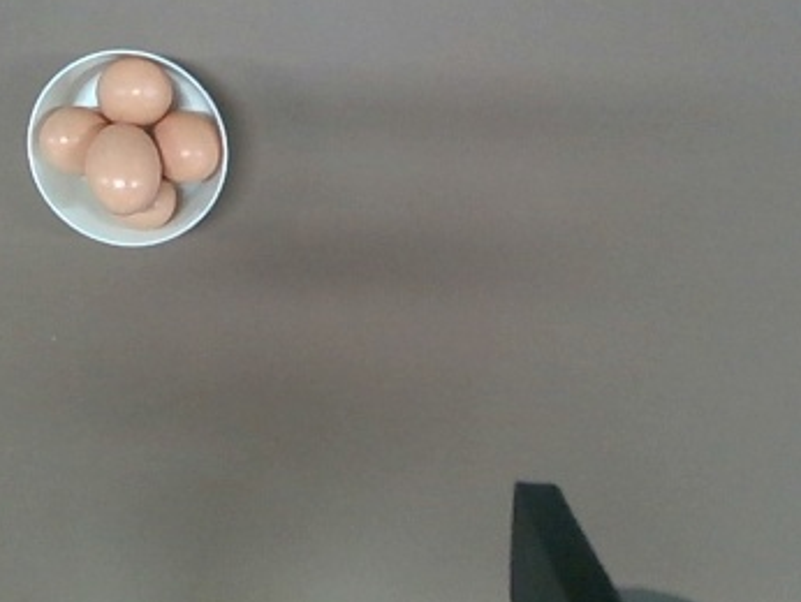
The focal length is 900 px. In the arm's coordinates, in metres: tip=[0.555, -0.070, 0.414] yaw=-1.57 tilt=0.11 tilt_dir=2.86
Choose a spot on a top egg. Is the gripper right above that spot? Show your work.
Top egg: pixel (133, 82)
Spot straight below the gripper: (312, 125)
Offset right in the picture ≈ -0.102 m
Offset up in the picture ≈ 0.034 m
Picture right, in the arm's axes = (cos(yaw), sin(yaw)) = (cos(-1.57), sin(-1.57)) = (0.001, -1.000)
Picture up, in the arm's axes = (-sin(yaw), cos(yaw)) = (1.000, 0.001)
Move = offset right · picture right + offset up · picture up = -0.102 · (0.001, -1.000) + 0.034 · (1.000, 0.001) = (0.034, 0.102) m
Target = tip + move = (0.555, -0.070) + (0.034, 0.102) = (0.589, 0.032) m
Distance to move = √(0.034² + 0.102²) = 0.108 m
Lined up (within 0.02 m)? 0.108 ≥ 0.02, so no
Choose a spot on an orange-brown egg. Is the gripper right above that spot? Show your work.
Orange-brown egg: pixel (121, 163)
Spot straight below the gripper: (312, 125)
Offset right in the picture ≈ -0.107 m
Offset up in the picture ≈ -0.010 m
Picture right, in the arm's axes = (cos(yaw), sin(yaw)) = (cos(-1.57), sin(-1.57)) = (0.001, -1.000)
Picture up, in the arm's axes = (-sin(yaw), cos(yaw)) = (1.000, 0.001)
Move = offset right · picture right + offset up · picture up = -0.107 · (0.001, -1.000) + (-0.010) · (1.000, 0.001) = (-0.010, 0.107) m
Target = tip + move = (0.555, -0.070) + (-0.010, 0.107) = (0.545, 0.037) m
Distance to move = √((-0.010)² + 0.107²) = 0.107 m
Lined up (within 0.02 m)? 0.107 ≥ 0.02, so no
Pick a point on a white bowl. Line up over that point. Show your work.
White bowl: pixel (65, 191)
Spot straight below the gripper: (312, 125)
Offset right in the picture ≈ -0.150 m
Offset up in the picture ≈ -0.034 m
Picture right, in the arm's axes = (cos(yaw), sin(yaw)) = (cos(-1.57), sin(-1.57)) = (0.001, -1.000)
Picture up, in the arm's axes = (-sin(yaw), cos(yaw)) = (1.000, 0.001)
Move = offset right · picture right + offset up · picture up = -0.150 · (0.001, -1.000) + (-0.034) · (1.000, 0.001) = (-0.034, 0.150) m
Target = tip + move = (0.555, -0.070) + (-0.034, 0.150) = (0.521, 0.080) m
Distance to move = √((-0.034)² + 0.150²) = 0.154 m
Lined up before moving (within 0.02 m)? 0.154 ≥ 0.02, so no
